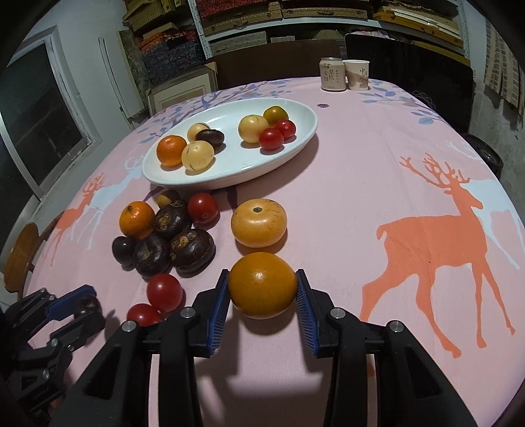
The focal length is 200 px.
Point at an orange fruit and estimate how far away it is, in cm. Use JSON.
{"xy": [261, 282], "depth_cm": 9.5}
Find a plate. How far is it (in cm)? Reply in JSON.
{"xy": [239, 162], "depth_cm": 23.9}
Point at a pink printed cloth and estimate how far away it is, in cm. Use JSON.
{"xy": [407, 235], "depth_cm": 14.2}
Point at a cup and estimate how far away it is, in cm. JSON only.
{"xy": [356, 68], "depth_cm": 34.8}
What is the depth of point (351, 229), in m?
0.16
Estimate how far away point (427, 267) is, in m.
0.12
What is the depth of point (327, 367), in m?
0.10
